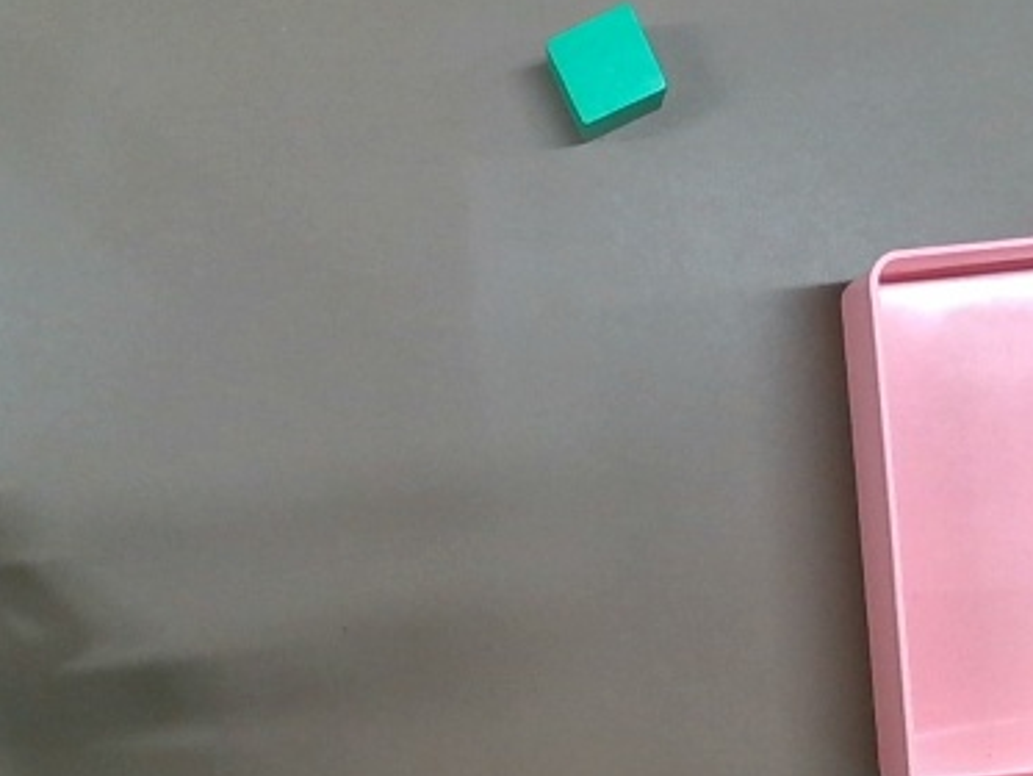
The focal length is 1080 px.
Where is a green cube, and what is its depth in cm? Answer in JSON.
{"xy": [605, 65], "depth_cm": 55.9}
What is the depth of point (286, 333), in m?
0.62
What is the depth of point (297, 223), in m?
0.62
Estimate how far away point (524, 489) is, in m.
0.63
